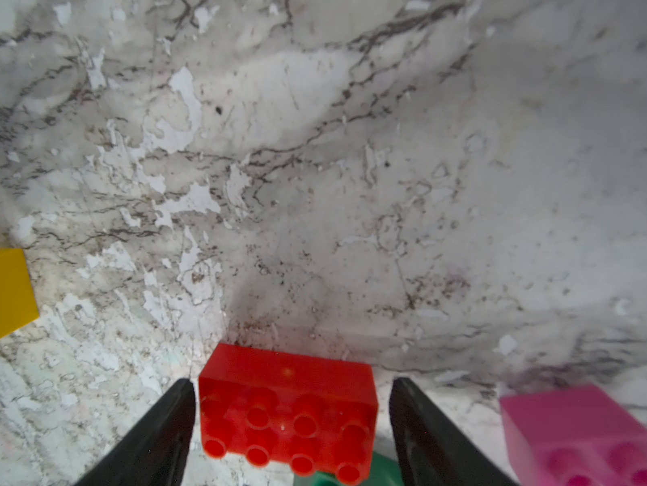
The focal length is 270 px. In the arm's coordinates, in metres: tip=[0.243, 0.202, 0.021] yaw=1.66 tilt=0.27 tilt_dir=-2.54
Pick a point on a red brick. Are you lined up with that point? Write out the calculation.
Red brick: at (288, 416)
Going straight down, the gripper lands at: (286, 396)
Offset right in the picture ≈ 0.001 m
Offset up in the picture ≈ -0.006 m
Picture right, in the arm's axes = (cos(yaw), sin(yaw)) = (cos(1.66), sin(1.66)) = (-0.089, 0.996)
Picture up, in the arm's axes = (-sin(yaw), cos(yaw)) = (-0.996, -0.089)
Move = offset right × picture right + offset up × picture up = 0.001 × (-0.089, 0.996) + (-0.006) × (-0.996, -0.089) = (0.006, 0.002) m
New position = tip + move = (0.243, 0.202) + (0.006, 0.002) = (0.249, 0.204) m
Distance to move = √(0.006² + 0.002²) = 0.006 m
Lined up (within 0.02 m)? 0.006 < 0.02, so yes
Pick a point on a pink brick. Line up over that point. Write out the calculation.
Pink brick: at (579, 434)
Going straight down, the gripper lands at: (286, 396)
Offset right in the picture ≈ 0.092 m
Offset up in the picture ≈ -0.002 m
Picture right, in the arm's axes = (cos(yaw), sin(yaw)) = (cos(1.66), sin(1.66)) = (-0.089, 0.996)
Picture up, in the arm's axes = (-sin(yaw), cos(yaw)) = (-0.996, -0.089)
Move = offset right × picture right + offset up × picture up = 0.092 × (-0.089, 0.996) + (-0.002) × (-0.996, -0.089) = (-0.006, 0.092) m
New position = tip + move = (0.243, 0.202) + (-0.006, 0.092) = (0.237, 0.294) m
Distance to move = √((-0.006)² + 0.092²) = 0.092 m
Lined up before the move (within 0.02 m)? 0.092 ≥ 0.02, so no
